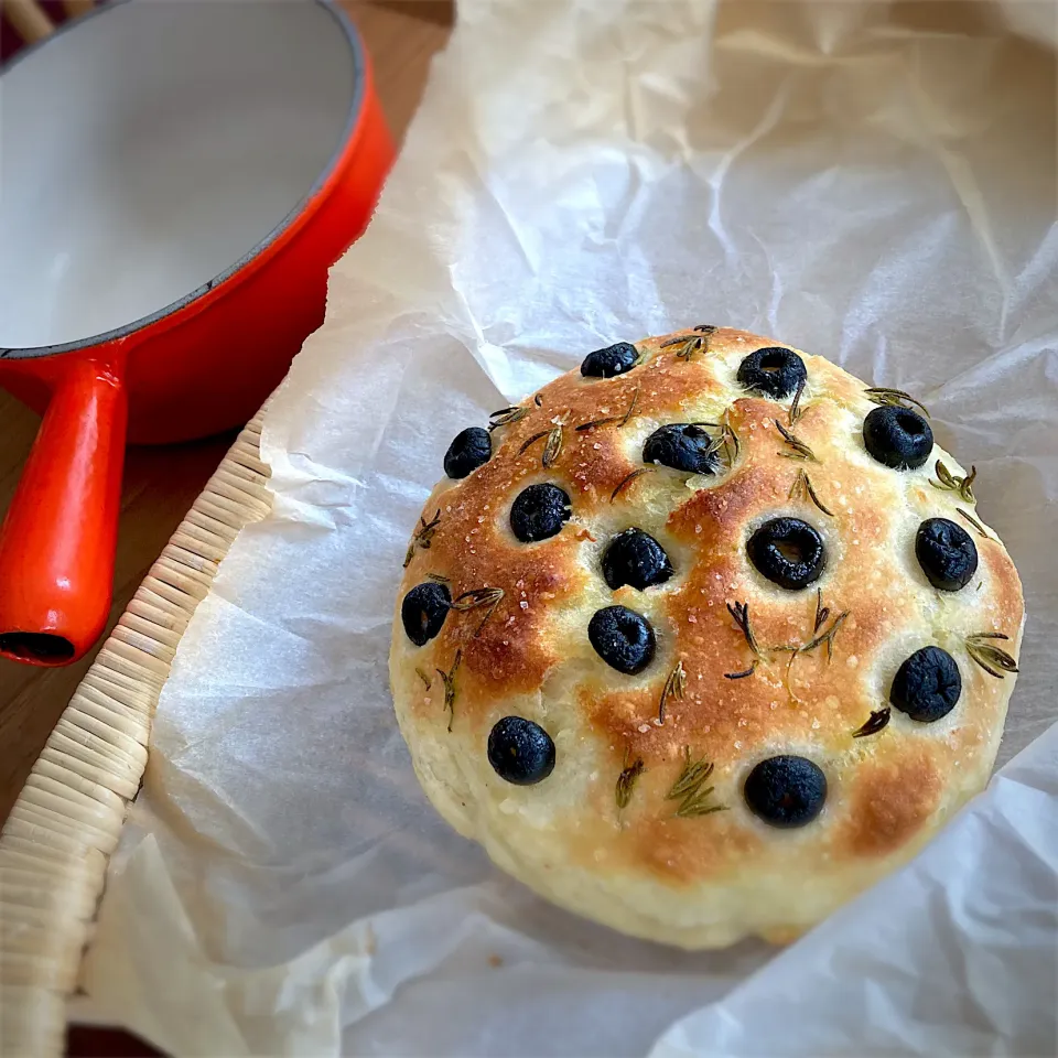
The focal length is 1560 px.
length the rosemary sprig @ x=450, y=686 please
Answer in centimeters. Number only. 2.2
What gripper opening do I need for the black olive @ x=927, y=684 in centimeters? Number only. 1.8
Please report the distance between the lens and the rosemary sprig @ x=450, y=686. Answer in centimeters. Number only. 44.1
